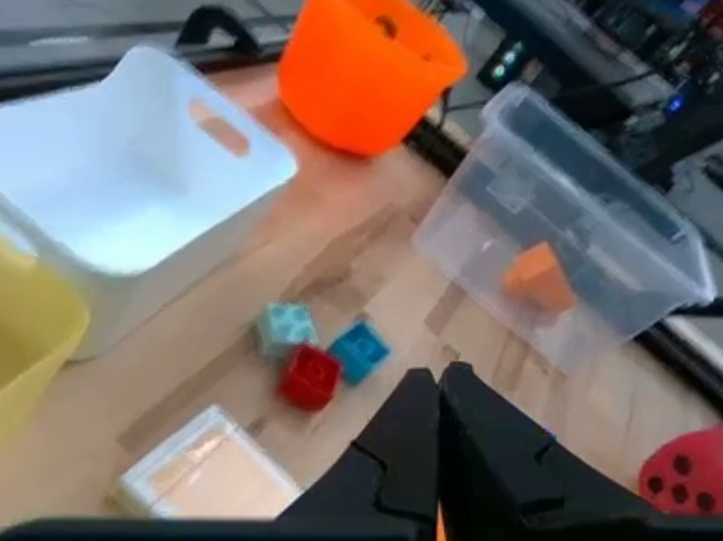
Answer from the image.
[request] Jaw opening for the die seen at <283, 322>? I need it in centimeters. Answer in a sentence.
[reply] A grasp on the die seen at <283, 322> requires a jaw opening of about 3.8 cm.
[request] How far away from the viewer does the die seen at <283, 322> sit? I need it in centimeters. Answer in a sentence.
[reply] The die seen at <283, 322> lies at roughly 39.1 cm from the camera.
